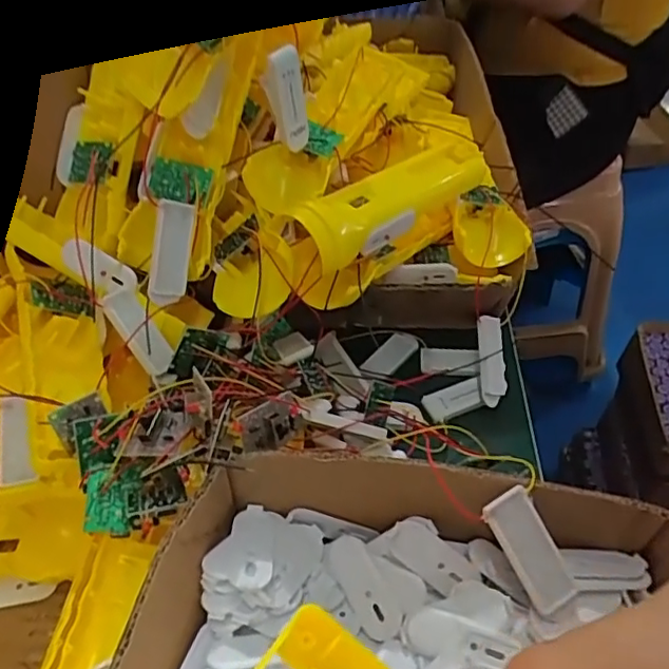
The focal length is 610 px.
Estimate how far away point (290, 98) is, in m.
0.357
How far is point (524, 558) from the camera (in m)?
0.265
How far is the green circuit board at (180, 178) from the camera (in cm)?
35.9
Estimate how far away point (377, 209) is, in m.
0.387
